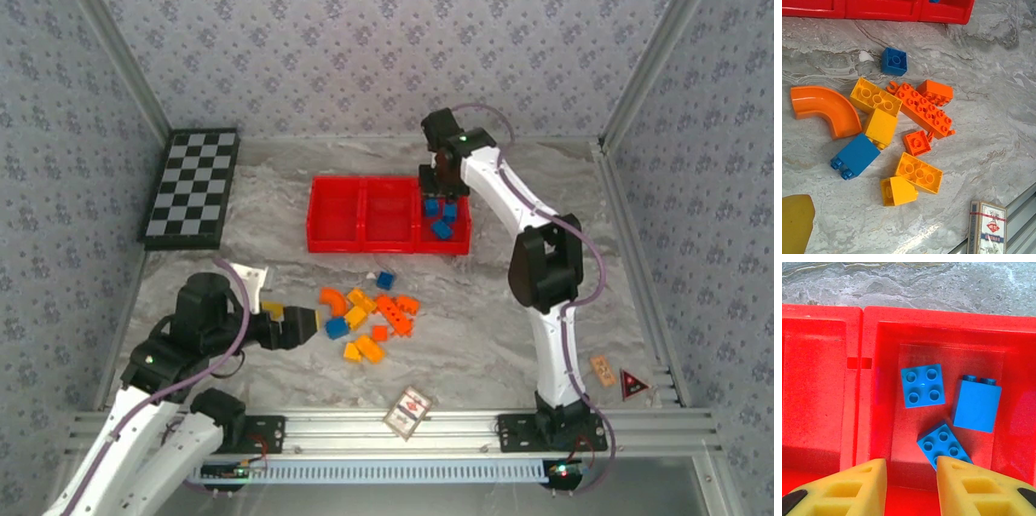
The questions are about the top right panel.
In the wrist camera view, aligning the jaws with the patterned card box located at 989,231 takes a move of 3.4 inches to the right and 8.4 inches down.
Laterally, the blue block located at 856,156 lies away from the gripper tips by 3.1 inches to the left.
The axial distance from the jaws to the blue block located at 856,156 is 5.4 inches.
